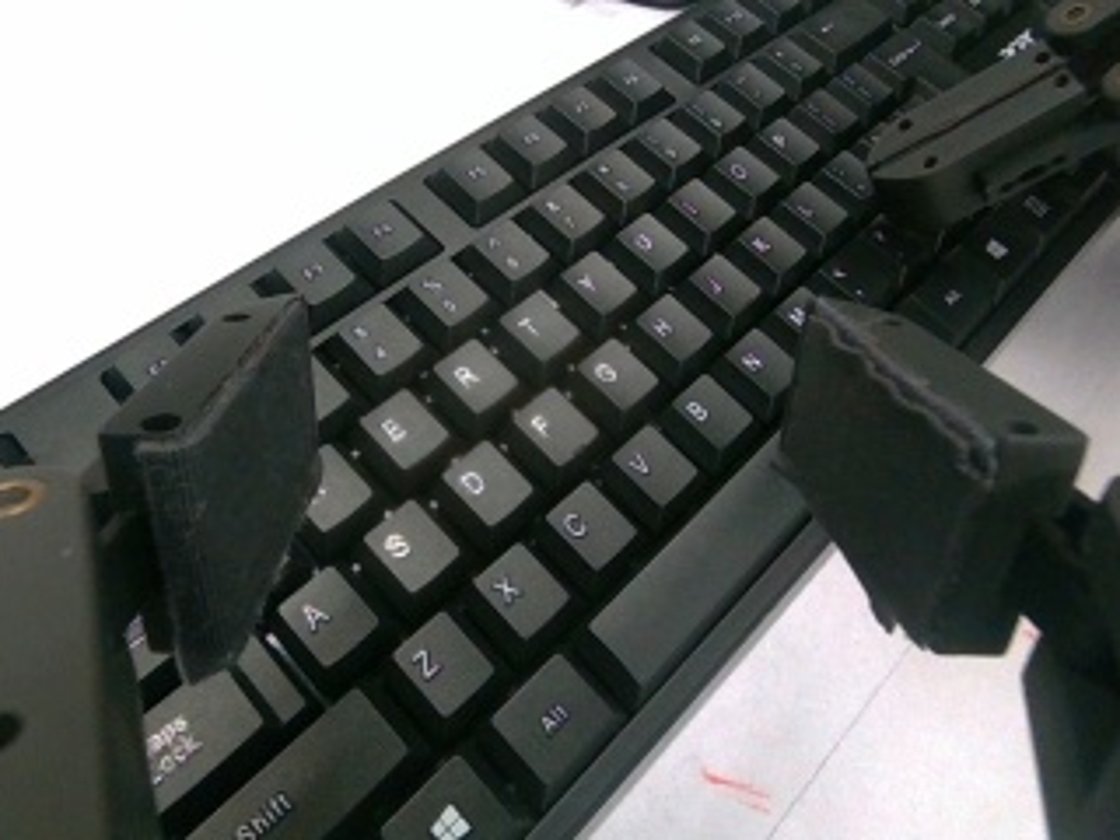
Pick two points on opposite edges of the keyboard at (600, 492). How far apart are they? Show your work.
True span: about 13.0 cm
Edges: (410, 171), (709, 677)
Span in the image = sqrt((709 - 410)^2 + (677 - 171)^2) = 588 px
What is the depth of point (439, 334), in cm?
16.2
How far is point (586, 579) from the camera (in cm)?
14.2
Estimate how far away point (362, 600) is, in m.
0.132
